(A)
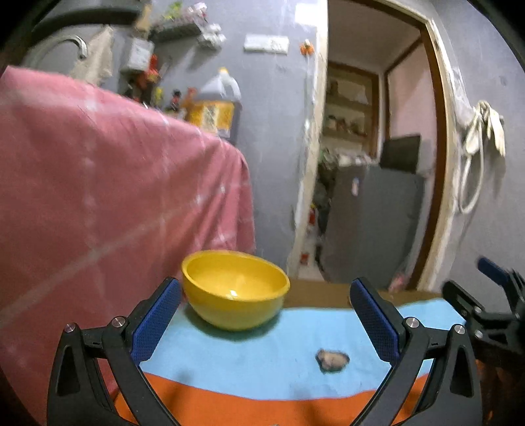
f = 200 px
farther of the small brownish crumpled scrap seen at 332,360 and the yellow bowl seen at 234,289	yellow bowl
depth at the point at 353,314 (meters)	0.26
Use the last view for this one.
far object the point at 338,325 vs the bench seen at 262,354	point at 338,325
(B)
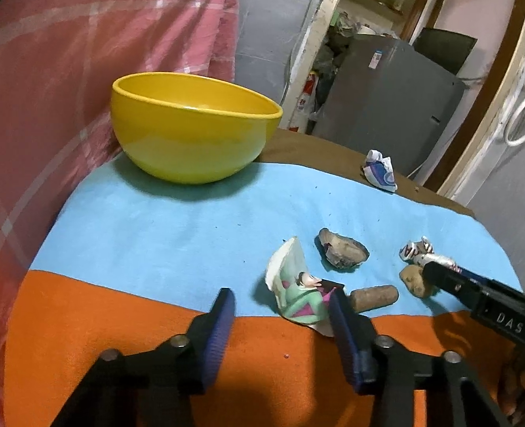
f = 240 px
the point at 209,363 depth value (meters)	0.07
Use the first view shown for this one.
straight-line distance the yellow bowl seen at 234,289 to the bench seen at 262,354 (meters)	0.12
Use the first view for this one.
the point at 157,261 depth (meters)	0.20
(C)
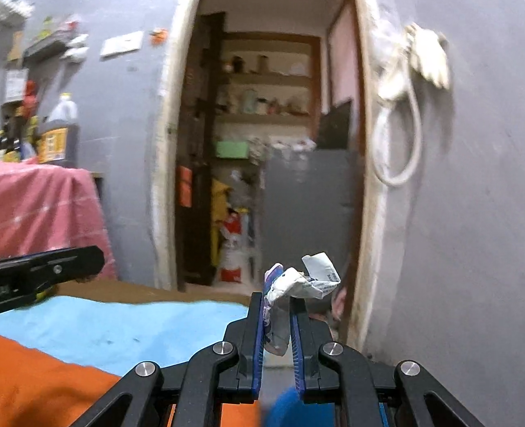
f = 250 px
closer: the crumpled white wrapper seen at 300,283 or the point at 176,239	crumpled white wrapper seen at 300,283
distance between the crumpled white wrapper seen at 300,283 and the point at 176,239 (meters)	0.82
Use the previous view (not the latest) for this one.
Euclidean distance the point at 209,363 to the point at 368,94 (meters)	1.10
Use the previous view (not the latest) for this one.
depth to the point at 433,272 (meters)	0.15
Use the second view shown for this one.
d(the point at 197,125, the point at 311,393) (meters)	0.15
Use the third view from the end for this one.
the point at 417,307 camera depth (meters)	0.25
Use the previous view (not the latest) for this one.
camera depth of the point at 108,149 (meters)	0.19
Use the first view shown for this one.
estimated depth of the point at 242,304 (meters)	0.18
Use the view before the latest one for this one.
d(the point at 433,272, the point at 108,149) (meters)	0.30
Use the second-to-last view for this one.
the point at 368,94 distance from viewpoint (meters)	0.89
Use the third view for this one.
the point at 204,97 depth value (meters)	1.54
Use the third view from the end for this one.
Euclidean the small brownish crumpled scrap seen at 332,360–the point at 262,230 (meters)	0.56
